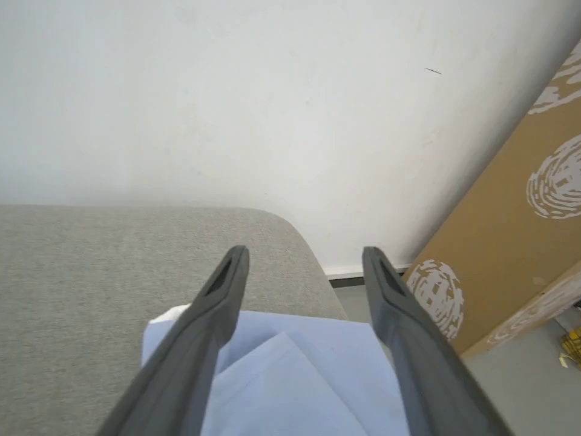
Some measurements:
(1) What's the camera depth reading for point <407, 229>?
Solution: around 77.6 cm
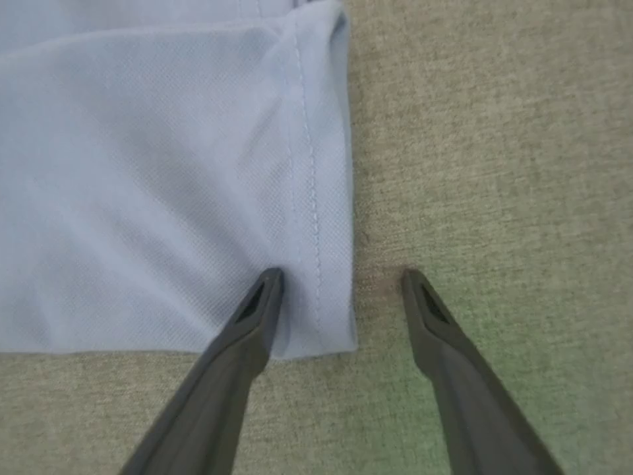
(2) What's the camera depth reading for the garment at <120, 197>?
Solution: around 10.7 cm
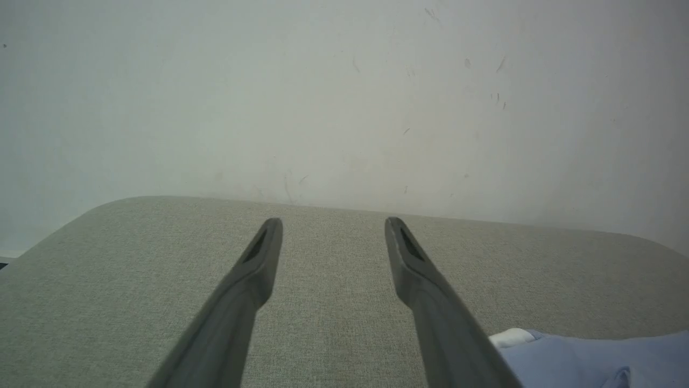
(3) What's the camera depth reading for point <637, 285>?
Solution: around 33.5 cm
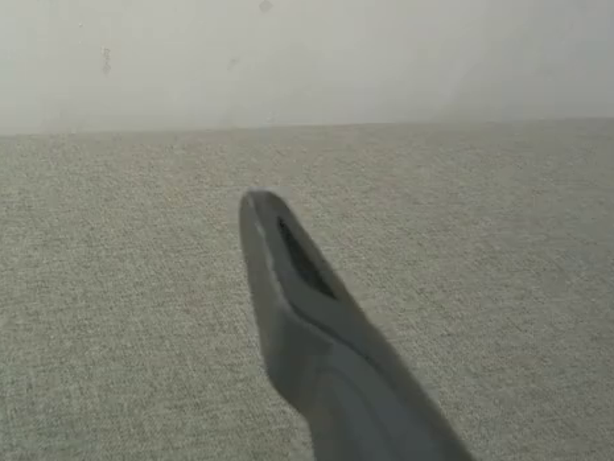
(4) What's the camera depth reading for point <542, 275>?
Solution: around 32.6 cm
